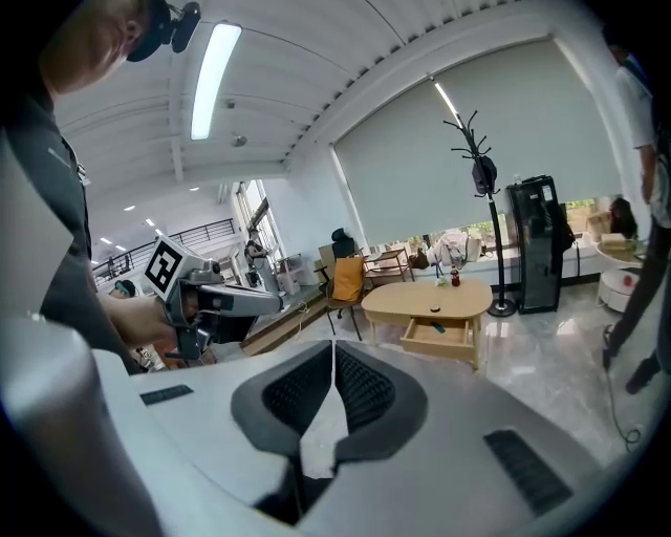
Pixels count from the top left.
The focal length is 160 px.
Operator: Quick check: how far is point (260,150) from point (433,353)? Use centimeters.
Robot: around 337.2 centimeters
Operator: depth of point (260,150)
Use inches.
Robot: around 86.5 inches
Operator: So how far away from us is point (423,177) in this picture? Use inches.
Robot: around 63.0 inches
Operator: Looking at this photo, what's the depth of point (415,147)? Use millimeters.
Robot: around 1504 millimeters
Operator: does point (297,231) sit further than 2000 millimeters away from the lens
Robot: yes
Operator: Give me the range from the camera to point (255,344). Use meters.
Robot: around 1.860 meters
